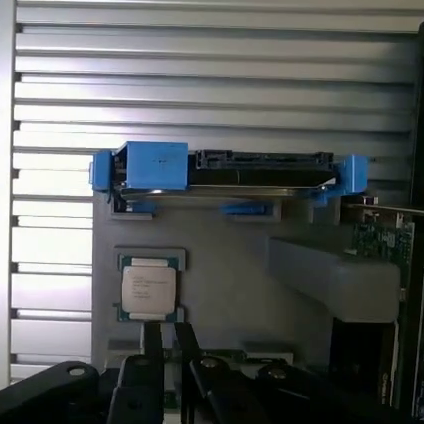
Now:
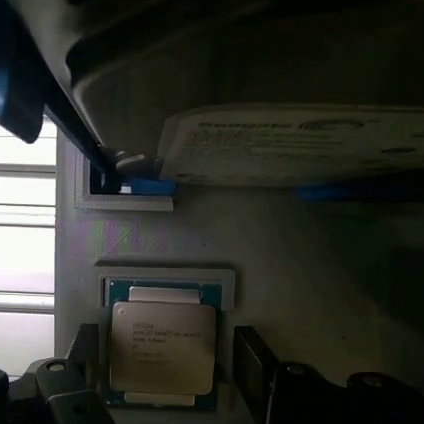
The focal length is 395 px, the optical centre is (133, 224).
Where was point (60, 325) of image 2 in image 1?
[96, 280]
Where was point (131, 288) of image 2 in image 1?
[132, 259]
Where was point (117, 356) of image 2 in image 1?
[125, 294]
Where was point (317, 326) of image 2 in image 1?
[230, 279]
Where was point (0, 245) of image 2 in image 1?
[62, 239]
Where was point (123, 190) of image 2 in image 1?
[128, 209]
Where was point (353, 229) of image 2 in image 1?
[247, 228]
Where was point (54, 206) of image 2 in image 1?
[91, 217]
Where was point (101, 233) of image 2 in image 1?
[116, 231]
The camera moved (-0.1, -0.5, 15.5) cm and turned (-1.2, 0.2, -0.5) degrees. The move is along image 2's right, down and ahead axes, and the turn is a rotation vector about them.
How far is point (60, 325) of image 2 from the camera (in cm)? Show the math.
Same point in image 1: (96, 280)
Lens distortion: small
Without the rotation = (96, 280) rotated by (1.2, -0.2, 0.5) degrees = (94, 271)
Shift in y = 271 - 325 = -54 px
Pixels from centre = 271 - 224 = 47 px
Depth = (focal length * move down - pixels from centre * move ahead) / shift = (395 * (-0.5) - 47 * 15.5) / (-54) = (-197.5 - 728.5) / (-54) = -926 / (-54) = 17.1 cm
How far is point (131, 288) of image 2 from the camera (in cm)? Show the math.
Same point in image 1: (132, 259)
Lens distortion: small
Without the rotation = (132, 259) rotated by (1.2, -0.2, 0.5) degrees = (130, 251)
Shift in y = 251 - 288 = -37 px
Pixels from centre = 251 - 224 = 27 px
Depth = (focal length * move down - pixels from centre * move ahead) / shift = (395 * (-0.5) - 27 * 15.5) / (-37) = (-197.5 - 418.5) / (-37) = -616 / (-37) = 16.6 cm
